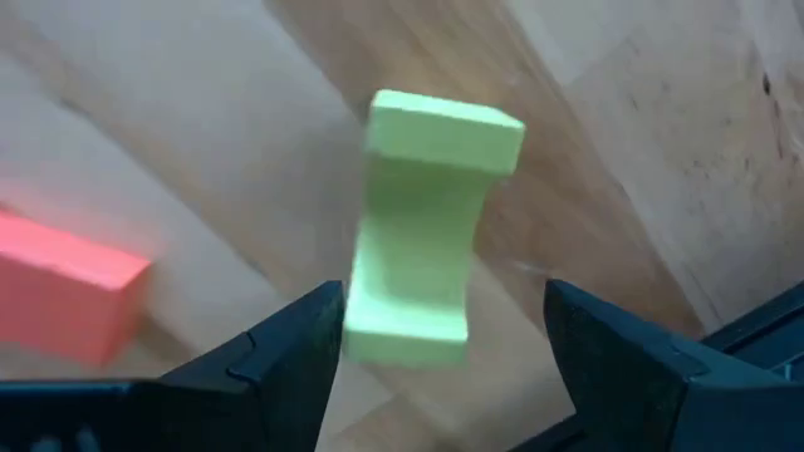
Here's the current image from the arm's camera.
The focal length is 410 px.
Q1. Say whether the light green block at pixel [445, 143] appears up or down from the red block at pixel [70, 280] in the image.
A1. up

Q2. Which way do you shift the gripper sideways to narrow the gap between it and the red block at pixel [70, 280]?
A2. left

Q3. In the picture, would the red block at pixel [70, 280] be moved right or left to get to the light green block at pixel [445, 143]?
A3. right

